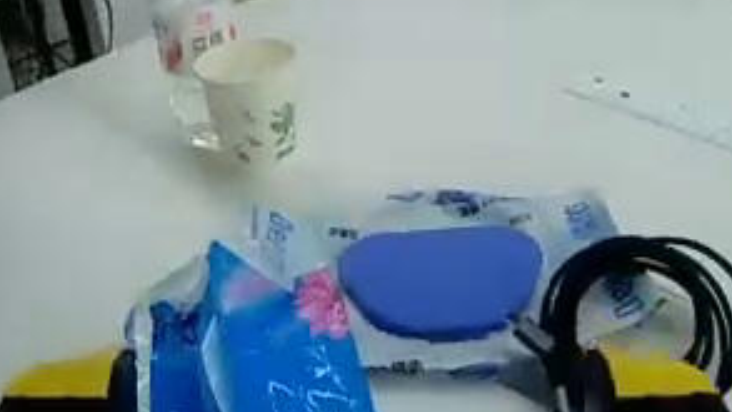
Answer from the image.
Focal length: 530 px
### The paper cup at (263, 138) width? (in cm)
5.4

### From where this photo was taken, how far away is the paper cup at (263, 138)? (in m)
0.336

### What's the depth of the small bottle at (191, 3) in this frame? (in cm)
33.8

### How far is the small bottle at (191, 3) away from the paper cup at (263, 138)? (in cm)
10.5

